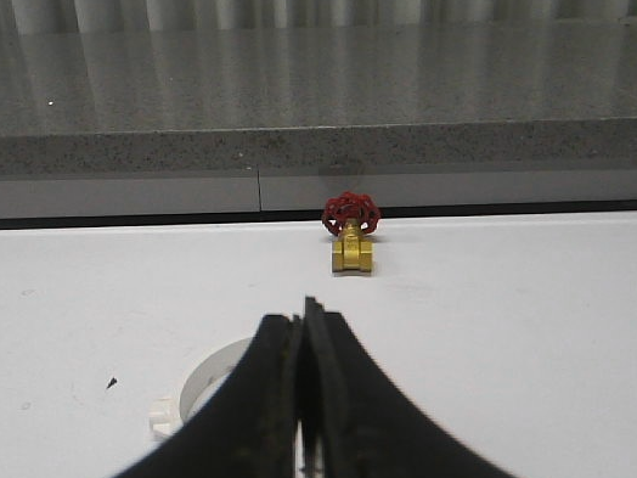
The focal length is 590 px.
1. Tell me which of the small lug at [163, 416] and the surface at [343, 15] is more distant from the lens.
surface at [343, 15]
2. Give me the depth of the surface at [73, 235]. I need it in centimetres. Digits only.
57.9
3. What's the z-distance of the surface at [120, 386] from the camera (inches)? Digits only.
15.3
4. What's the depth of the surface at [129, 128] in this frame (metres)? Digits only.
0.557
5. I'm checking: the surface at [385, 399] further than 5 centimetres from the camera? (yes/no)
yes
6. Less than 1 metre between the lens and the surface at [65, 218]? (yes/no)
yes
